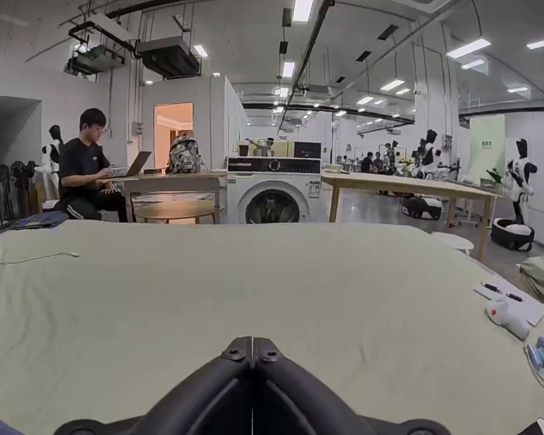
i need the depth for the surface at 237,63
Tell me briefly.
7.53 metres, roughly.
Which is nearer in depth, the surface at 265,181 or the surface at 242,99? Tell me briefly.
Closer: the surface at 265,181
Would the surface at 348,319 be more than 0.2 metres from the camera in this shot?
Yes
